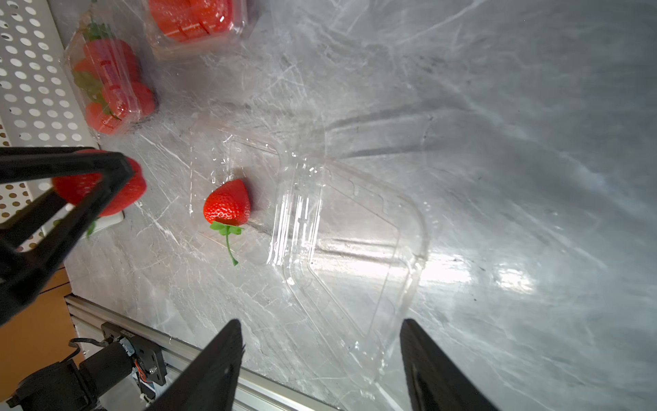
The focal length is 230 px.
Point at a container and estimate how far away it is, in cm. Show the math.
Location: (334, 227)
Endpoints: (198, 120), (405, 311)
Size in the image = sqrt((405 - 198)^2 + (311 - 120)^2) = 282 px
True size: about 25.1 cm
Distance from the camera = focal length * true size / size in the image = 230 * 25.1 / 282 = 20.5 cm
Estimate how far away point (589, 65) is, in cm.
11.0
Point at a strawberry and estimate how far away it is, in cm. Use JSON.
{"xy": [72, 187], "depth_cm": 13.7}
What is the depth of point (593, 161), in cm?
11.5
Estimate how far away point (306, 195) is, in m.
0.20
